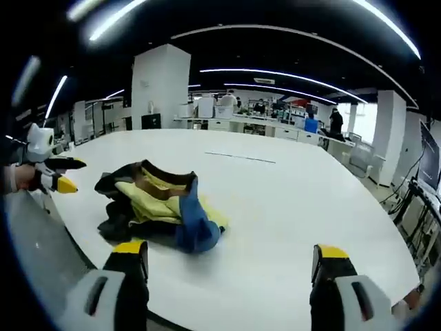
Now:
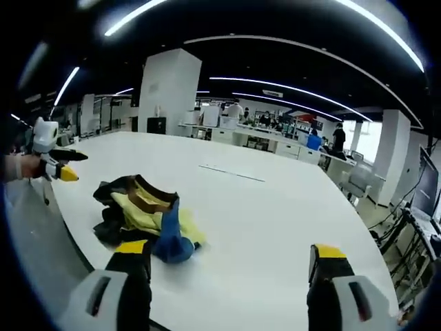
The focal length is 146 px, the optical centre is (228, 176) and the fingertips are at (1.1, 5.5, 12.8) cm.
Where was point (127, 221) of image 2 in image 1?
[137, 212]
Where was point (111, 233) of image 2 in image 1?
[118, 230]
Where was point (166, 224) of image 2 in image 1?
[185, 208]
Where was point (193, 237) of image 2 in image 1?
[217, 221]
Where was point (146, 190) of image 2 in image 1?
[155, 176]
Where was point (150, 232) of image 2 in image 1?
[166, 221]
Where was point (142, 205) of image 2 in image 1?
[153, 192]
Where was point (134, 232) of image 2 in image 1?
[146, 224]
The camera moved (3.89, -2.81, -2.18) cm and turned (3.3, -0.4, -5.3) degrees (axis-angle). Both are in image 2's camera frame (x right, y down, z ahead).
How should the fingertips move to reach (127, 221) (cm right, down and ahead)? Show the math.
In image 1: (137, 212)
Lens distortion: too large to triangulate
Estimated depth ≈ 22.5 cm
Right of the camera ≈ -19.5 cm
Down from the camera ≈ 8.6 cm
From the fingertips = (right, down, depth) − fingertips = (-19.5, 8.6, 22.5) − (1.1, 5.5, 12.8) = (-20.6, 3.1, 9.7) cm
Between the fingers? no
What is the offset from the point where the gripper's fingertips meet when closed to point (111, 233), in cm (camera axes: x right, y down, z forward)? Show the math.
In image 1: (118, 230)
Lens distortion: too large to triangulate
Estimated depth ≈ 20.0 cm
Right of the camera ≈ -22.8 cm
Down from the camera ≈ 11.1 cm
From the fingertips = (right, down, depth) − fingertips = (-22.8, 11.1, 20.0) − (1.1, 5.5, 12.8) = (-23.9, 5.6, 7.2) cm
Between the fingers? no
